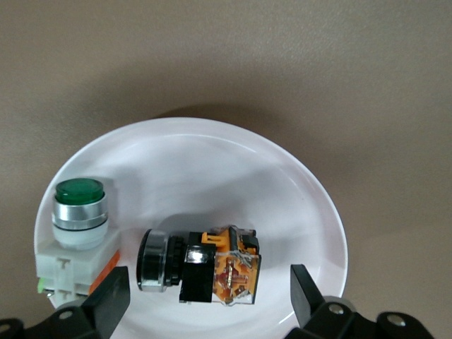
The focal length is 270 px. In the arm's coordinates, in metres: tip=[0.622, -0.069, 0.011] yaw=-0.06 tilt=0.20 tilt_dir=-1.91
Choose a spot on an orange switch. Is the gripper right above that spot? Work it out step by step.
Orange switch: pixel (201, 272)
Spot straight below the gripper: (209, 270)
Offset right in the picture ≈ -0.002 m
Offset up in the picture ≈ 0.006 m
Picture right, in the arm's axes = (cos(yaw), sin(yaw)) = (cos(-0.06), sin(-0.06)) = (0.998, -0.060)
Picture up, in the arm's axes = (-sin(yaw), cos(yaw)) = (0.060, 0.998)
Move = offset right · picture right + offset up · picture up = -0.002 · (0.998, -0.060) + 0.006 · (0.060, 0.998) = (-0.002, 0.006) m
Goal = tip + move = (0.622, -0.069) + (-0.002, 0.006) = (0.620, -0.063) m
Distance to move = √((-0.002)² + 0.006²) = 0.006 m
Lined up (within 0.02 m)? 0.006 < 0.02, so yes
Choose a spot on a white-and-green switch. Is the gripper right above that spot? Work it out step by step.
White-and-green switch: pixel (76, 233)
Spot straight below the gripper: (209, 270)
Offset right in the picture ≈ -0.068 m
Offset up in the picture ≈ 0.031 m
Picture right, in the arm's axes = (cos(yaw), sin(yaw)) = (cos(-0.06), sin(-0.06)) = (0.998, -0.060)
Picture up, in the arm's axes = (-sin(yaw), cos(yaw)) = (0.060, 0.998)
Move = offset right · picture right + offset up · picture up = -0.068 · (0.998, -0.060) + 0.031 · (0.060, 0.998) = (-0.066, 0.035) m
Goal = tip + move = (0.622, -0.069) + (-0.066, 0.035) = (0.556, -0.034) m
Distance to move = √((-0.066)² + 0.035²) = 0.075 m
Lined up (within 0.02 m)? 0.075 ≥ 0.02, so no
